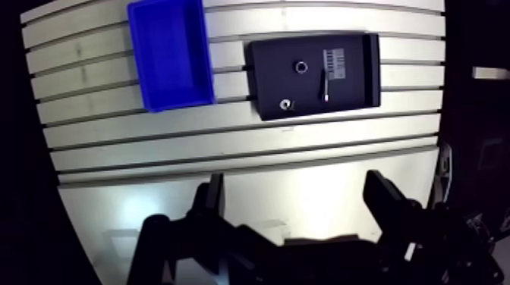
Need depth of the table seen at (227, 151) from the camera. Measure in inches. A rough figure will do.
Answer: 20in
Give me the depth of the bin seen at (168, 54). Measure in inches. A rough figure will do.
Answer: 17in
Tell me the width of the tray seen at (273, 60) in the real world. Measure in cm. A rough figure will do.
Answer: 13cm
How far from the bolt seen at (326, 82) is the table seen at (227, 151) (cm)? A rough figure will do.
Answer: 21cm
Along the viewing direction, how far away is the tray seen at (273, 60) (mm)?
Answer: 441mm
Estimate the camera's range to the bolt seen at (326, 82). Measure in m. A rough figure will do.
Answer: 0.45m
